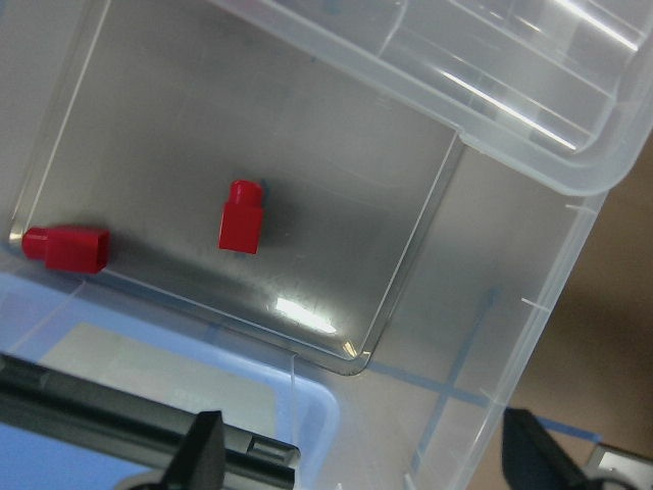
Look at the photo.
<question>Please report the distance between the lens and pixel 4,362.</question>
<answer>About 24.3 cm.</answer>
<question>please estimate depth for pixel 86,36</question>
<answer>Somewhere near 37.1 cm.</answer>
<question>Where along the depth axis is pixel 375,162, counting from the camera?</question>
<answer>About 42.1 cm from the camera.</answer>
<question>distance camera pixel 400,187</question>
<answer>The camera is 42.7 cm from pixel 400,187.</answer>
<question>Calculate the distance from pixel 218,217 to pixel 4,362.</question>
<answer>Straight line: 19.9 cm.</answer>
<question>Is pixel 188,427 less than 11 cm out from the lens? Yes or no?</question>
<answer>no</answer>
